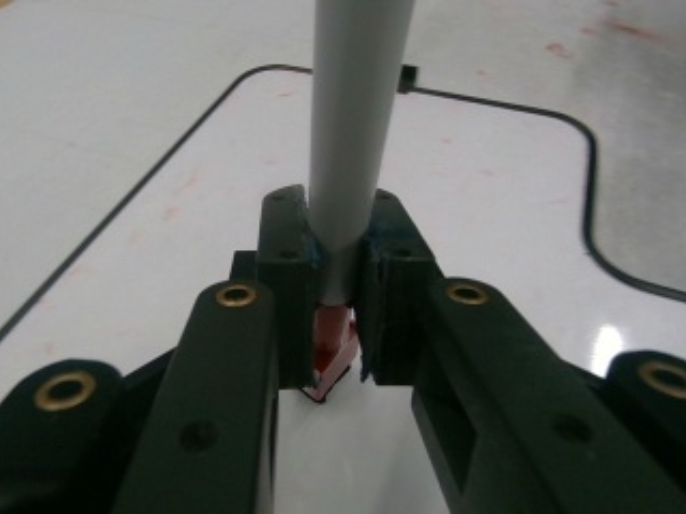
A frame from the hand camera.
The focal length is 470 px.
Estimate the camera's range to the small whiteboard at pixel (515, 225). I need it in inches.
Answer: 6.4 in
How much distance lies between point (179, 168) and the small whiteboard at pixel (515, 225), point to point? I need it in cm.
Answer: 12.8 cm
